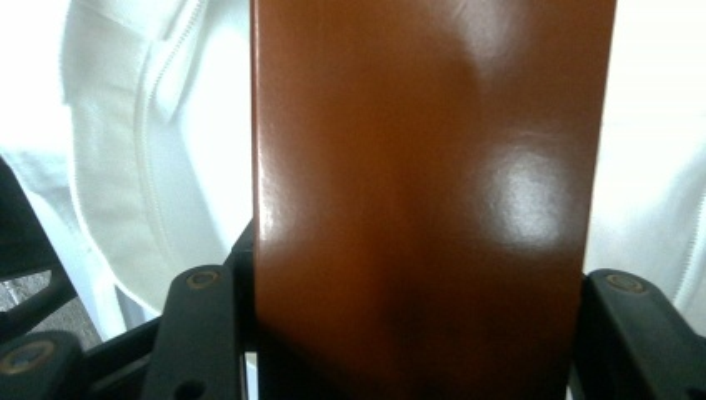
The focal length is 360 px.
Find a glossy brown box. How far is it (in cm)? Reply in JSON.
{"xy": [425, 190], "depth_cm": 6.7}
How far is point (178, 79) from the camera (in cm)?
15.2
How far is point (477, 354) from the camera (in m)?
0.071
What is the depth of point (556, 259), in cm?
6.8
